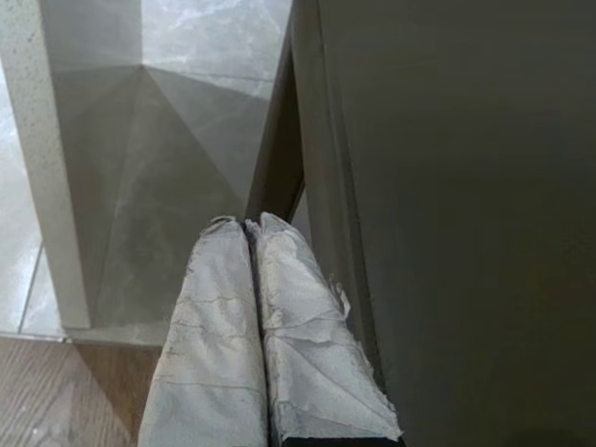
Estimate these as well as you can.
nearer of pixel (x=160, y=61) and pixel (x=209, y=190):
pixel (x=209, y=190)
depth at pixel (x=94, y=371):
32.3 inches
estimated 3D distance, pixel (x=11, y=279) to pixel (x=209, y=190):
14.4 inches
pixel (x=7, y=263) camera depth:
35.3 inches
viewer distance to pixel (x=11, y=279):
34.7 inches
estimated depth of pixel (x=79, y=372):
32.1 inches
